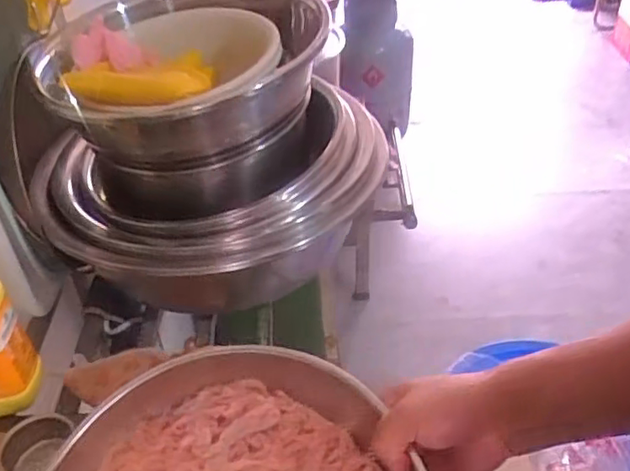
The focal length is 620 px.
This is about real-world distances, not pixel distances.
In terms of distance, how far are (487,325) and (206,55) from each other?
1352mm

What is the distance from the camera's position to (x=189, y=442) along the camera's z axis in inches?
21.66

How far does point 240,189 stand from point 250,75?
156 mm

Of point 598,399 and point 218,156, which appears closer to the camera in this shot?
point 598,399

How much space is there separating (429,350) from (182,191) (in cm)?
132.0

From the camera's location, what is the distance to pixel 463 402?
442mm

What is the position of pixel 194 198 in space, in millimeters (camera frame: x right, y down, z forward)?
(-147, -45, 747)

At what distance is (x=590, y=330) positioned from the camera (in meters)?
1.906

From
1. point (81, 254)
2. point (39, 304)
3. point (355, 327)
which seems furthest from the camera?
point (355, 327)

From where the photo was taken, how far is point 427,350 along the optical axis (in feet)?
6.190

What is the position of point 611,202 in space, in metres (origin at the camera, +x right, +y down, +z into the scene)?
(1.027, -0.117, 2.246)

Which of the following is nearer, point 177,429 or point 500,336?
point 177,429

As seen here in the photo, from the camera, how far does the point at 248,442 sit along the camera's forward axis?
52.8cm

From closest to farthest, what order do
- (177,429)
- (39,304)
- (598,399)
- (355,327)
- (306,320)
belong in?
1. (598,399)
2. (177,429)
3. (39,304)
4. (306,320)
5. (355,327)

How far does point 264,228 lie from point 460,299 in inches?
52.29

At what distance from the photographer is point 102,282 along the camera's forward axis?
79.6 cm

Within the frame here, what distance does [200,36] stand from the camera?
0.813m

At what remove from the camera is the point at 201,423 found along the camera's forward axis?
0.552 metres

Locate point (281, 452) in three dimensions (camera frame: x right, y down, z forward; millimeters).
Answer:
(-29, 181, 519)

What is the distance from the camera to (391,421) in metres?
0.452

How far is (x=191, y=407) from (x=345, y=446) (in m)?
0.145

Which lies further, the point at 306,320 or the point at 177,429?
the point at 306,320
